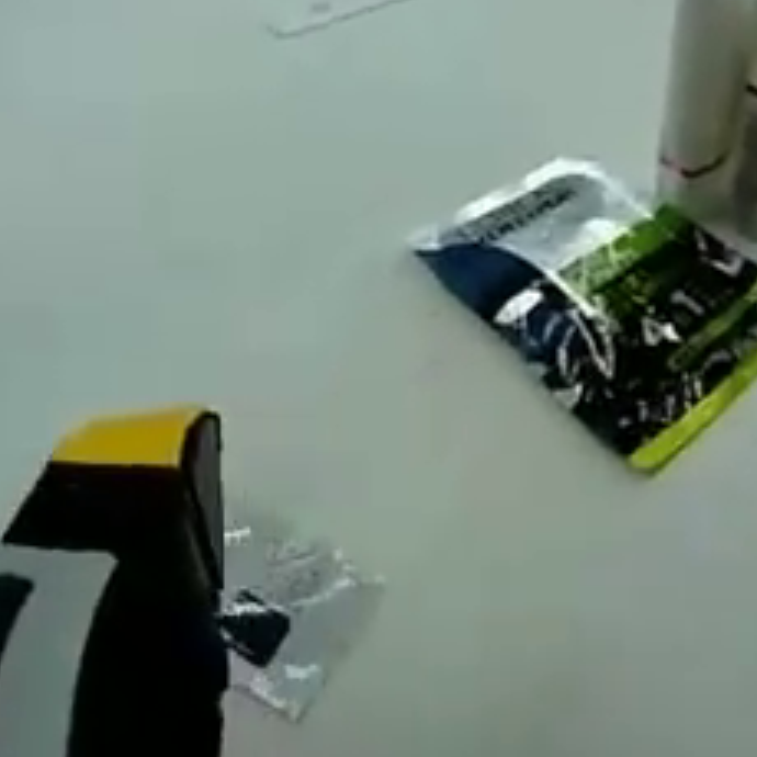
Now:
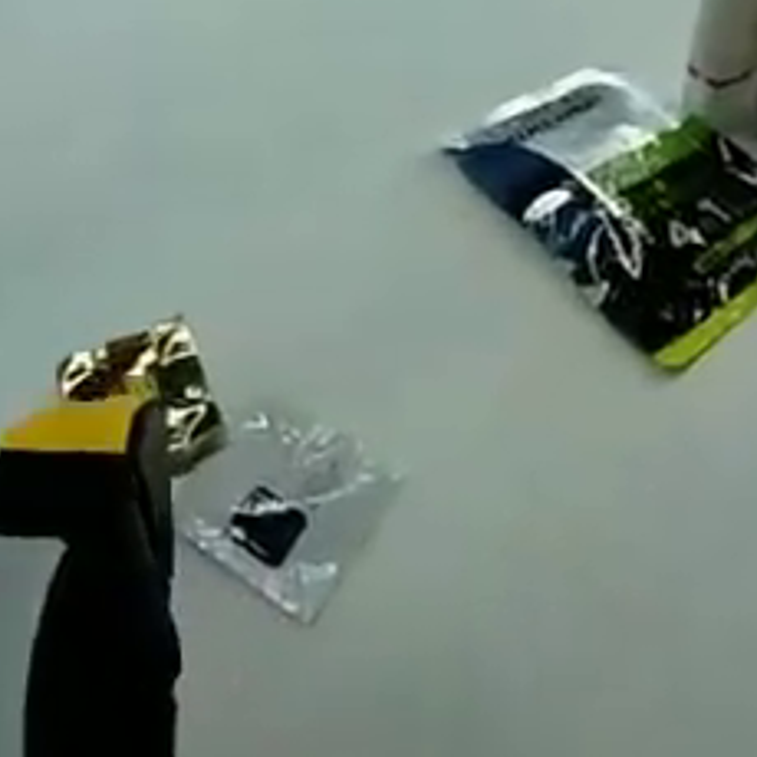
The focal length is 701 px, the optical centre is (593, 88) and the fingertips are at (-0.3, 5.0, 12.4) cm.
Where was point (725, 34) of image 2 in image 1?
[695, 123]
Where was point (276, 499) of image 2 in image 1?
[258, 602]
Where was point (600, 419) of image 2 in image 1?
[575, 521]
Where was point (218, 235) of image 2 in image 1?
[200, 335]
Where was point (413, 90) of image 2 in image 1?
[388, 183]
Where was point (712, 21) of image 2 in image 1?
[680, 112]
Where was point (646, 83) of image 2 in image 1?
[620, 172]
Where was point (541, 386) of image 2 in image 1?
[515, 491]
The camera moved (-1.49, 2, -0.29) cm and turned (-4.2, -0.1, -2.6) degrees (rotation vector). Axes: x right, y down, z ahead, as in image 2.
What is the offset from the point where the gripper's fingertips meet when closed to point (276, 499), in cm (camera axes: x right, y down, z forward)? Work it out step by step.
Same point in image 1: (258, 602)
Lens distortion: too large to triangulate
Depth ≈ 18.2 cm
Right of the camera ≈ -10.3 cm
Down from the camera ≈ 13.3 cm
From the fingertips = (right, down, depth) - fingertips = (-10.3, 13.3, 18.2) - (-0.3, 5.0, 12.4) = (-10.0, 8.3, 5.8) cm
Is that point where the fingertips would close? no
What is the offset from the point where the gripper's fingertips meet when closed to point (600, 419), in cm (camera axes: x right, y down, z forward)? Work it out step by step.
Same point in image 1: (575, 521)
Lens distortion: too large to triangulate
Depth ≈ 22.4 cm
Right of the camera ≈ 0.3 cm
Down from the camera ≈ 11.5 cm
From the fingertips = (right, down, depth) - fingertips = (0.3, 11.5, 22.4) - (-0.3, 5.0, 12.4) = (0.6, 6.5, 10.0) cm
Is that point where the fingertips would close? no
